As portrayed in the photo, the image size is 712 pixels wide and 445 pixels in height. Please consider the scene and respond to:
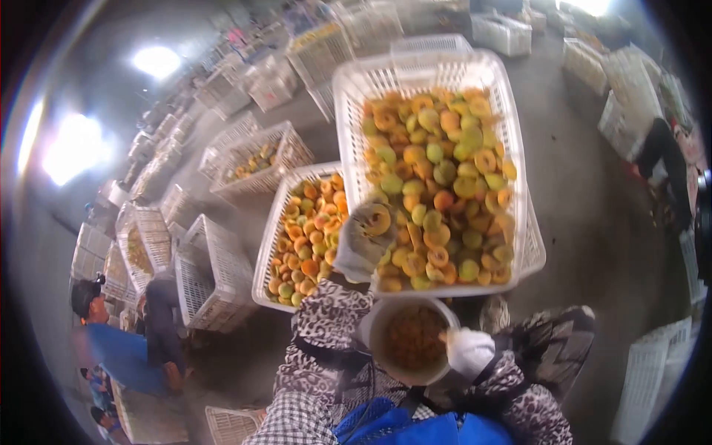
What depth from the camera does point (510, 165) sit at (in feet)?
1.34

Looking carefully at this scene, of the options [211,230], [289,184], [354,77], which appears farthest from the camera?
[211,230]

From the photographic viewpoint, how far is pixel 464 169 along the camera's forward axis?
438 millimetres

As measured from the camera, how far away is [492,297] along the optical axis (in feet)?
2.16

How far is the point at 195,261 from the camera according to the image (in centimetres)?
109.3

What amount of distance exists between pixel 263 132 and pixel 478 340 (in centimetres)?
152.0

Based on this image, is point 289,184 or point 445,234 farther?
point 289,184

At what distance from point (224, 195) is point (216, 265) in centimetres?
44.6

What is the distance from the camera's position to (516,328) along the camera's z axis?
0.41 m

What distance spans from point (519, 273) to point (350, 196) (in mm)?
398

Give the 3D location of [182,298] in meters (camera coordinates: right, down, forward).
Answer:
(-0.921, 0.352, 0.823)

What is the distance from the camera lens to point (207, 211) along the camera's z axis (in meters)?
1.52

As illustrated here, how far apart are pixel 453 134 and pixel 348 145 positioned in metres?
0.24

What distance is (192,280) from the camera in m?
0.97

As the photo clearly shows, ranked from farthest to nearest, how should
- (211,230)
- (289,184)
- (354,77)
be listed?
1. (211,230)
2. (289,184)
3. (354,77)

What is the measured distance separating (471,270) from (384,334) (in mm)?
447

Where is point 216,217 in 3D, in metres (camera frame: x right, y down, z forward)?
(-1.251, -0.092, 1.598)

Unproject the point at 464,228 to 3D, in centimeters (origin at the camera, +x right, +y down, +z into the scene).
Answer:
(21.6, 0.1, 46.8)

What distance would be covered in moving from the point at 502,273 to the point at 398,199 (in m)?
0.29

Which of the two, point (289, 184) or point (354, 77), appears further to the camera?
point (289, 184)

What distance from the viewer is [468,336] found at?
0.37m

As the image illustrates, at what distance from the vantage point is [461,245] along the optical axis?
471mm
